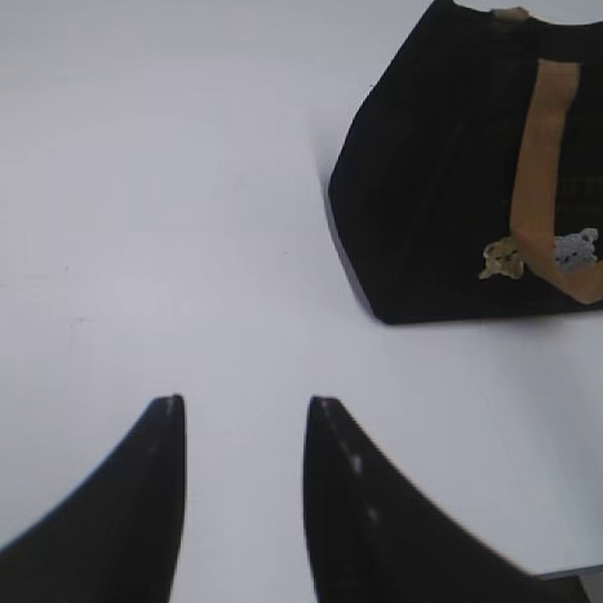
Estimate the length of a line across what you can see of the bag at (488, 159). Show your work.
Actual size ≈ 17.3 cm
Opposite edges: (488, 13), (488, 316)
Size in pixels = 316 − 13 = 303 px
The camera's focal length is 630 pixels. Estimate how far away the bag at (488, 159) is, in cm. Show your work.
Depth = focal length × actual size ÷ size in pixels = 630 × 17.3 ÷ 303 = 36.0 cm
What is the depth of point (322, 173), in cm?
45.1
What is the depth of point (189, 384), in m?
0.332
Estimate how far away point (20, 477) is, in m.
0.293
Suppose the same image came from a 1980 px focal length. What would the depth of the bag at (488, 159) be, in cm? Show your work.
Depth = focal length × actual size ÷ size in pixels = 1980 × 17.3 ÷ 303 = 113.0 cm
